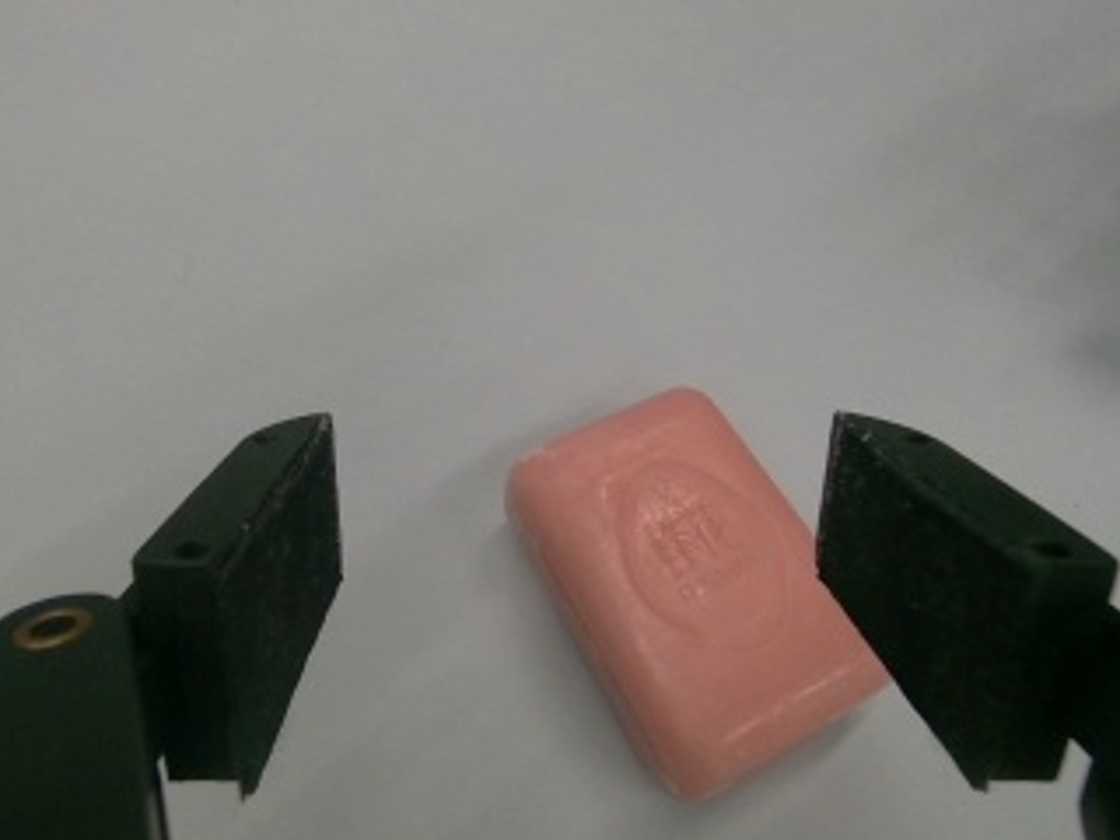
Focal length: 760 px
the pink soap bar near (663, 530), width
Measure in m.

0.053

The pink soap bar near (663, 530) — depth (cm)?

15.8

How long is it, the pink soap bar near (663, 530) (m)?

0.074

